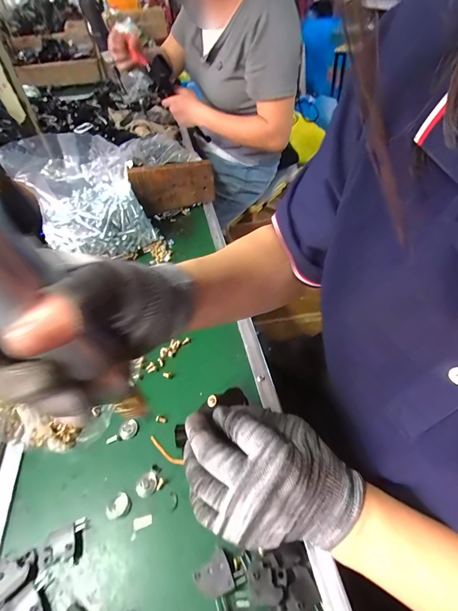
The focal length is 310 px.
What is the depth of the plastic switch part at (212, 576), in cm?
23.3
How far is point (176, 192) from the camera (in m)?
0.558
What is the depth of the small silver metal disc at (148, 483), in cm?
28.6
